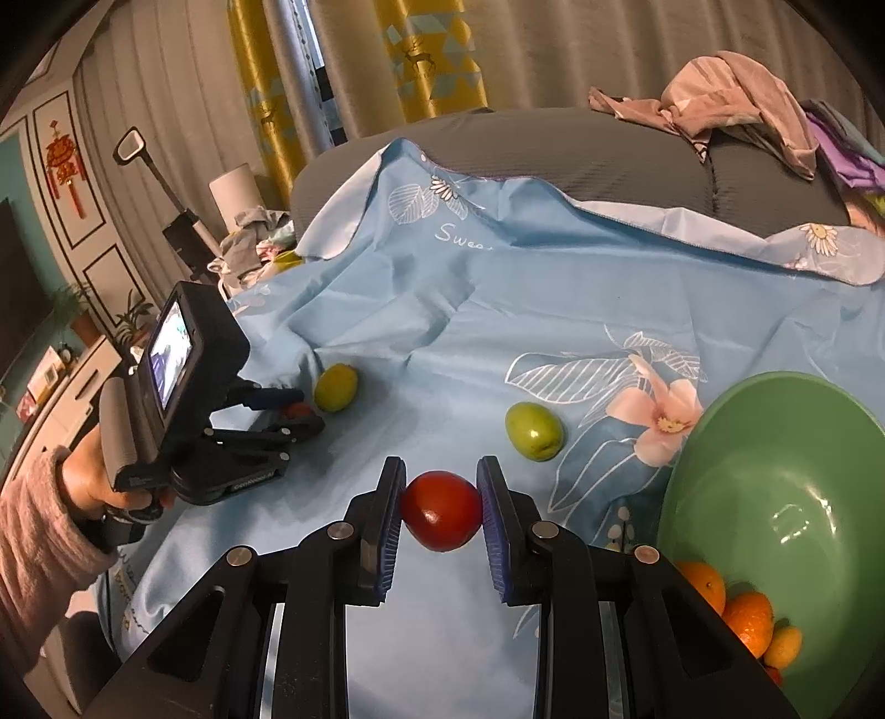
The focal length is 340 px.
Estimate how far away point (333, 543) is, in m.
0.073
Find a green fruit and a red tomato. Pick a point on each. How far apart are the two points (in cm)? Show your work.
Green fruit: at (534, 430), depth ≈ 20.7 cm
Red tomato: at (441, 510), depth ≈ 10.3 cm
Offset across the image ≈ 5.9 cm
Depth offset = 20.7 − 10.3 = 10.4 cm
Straight-line distance = √(offset across the image² + depth offset²) = √(5.9² + 10.4²) = 12.0 cm
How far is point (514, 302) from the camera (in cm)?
34.6
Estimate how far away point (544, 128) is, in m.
0.389
